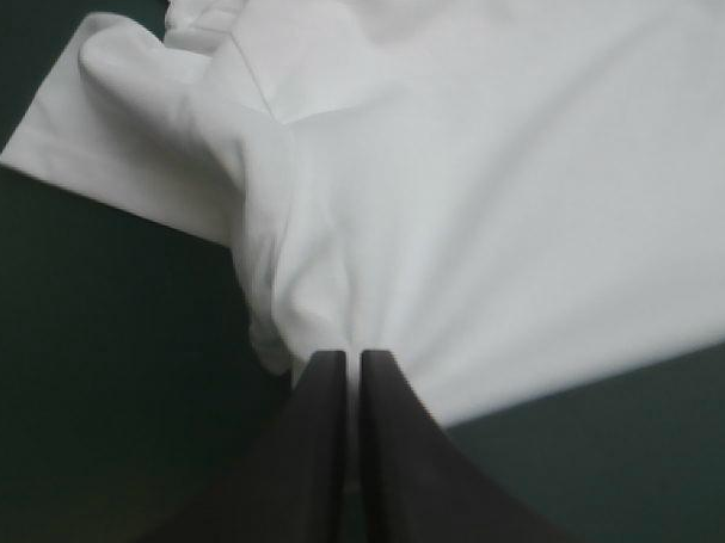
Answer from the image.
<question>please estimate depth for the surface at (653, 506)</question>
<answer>239 mm</answer>
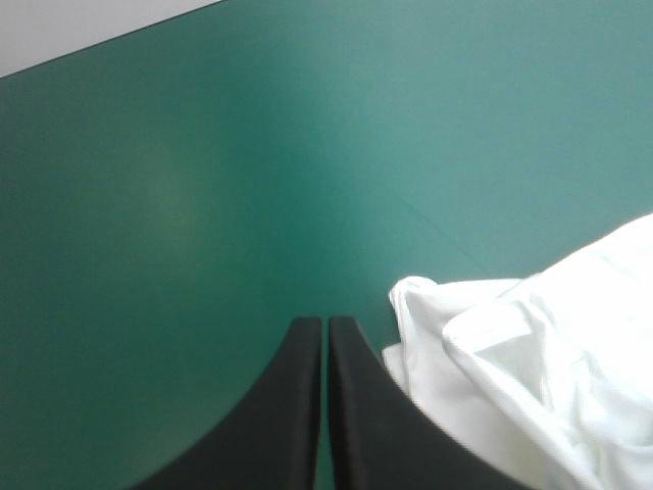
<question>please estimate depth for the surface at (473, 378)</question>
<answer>343 mm</answer>
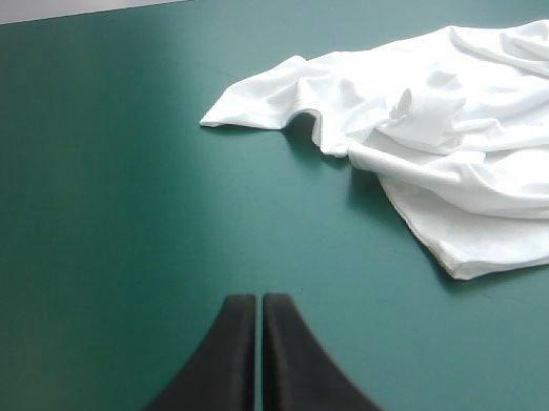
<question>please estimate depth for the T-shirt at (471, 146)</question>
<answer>417 mm</answer>
